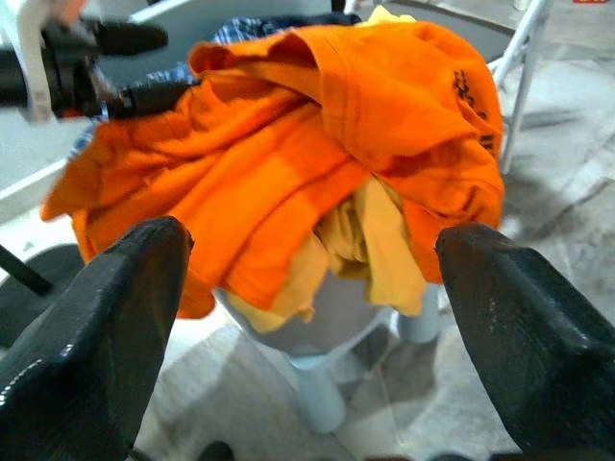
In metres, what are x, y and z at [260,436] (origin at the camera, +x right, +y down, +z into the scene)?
(-0.092, 0.399, 0.736)

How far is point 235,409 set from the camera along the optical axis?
0.770 meters

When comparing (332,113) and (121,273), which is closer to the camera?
(121,273)

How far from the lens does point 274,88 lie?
273 millimetres

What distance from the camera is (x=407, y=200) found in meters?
0.249

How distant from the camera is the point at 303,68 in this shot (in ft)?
0.815

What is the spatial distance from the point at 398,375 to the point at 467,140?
650mm

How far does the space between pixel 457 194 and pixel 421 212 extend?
0.081 feet

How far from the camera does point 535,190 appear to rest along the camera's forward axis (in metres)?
1.017

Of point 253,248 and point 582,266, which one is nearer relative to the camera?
point 253,248

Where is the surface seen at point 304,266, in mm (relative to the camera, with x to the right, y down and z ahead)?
(-3, 26, 252)

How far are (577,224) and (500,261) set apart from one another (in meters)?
1.063

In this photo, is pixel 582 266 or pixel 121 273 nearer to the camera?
pixel 121 273

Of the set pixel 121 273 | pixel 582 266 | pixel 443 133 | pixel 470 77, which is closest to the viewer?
pixel 121 273

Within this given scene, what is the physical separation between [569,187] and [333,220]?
1005 mm

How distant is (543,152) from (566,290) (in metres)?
1.224

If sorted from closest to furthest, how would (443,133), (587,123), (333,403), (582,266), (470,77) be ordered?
(443,133)
(470,77)
(333,403)
(582,266)
(587,123)

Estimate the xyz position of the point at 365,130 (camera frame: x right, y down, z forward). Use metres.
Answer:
(0.033, -0.057, 0.229)

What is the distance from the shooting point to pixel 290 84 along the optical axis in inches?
10.08

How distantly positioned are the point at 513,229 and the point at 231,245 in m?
0.904

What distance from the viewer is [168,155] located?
0.910ft

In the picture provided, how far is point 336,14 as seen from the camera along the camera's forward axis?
0.444m

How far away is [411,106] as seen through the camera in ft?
0.732
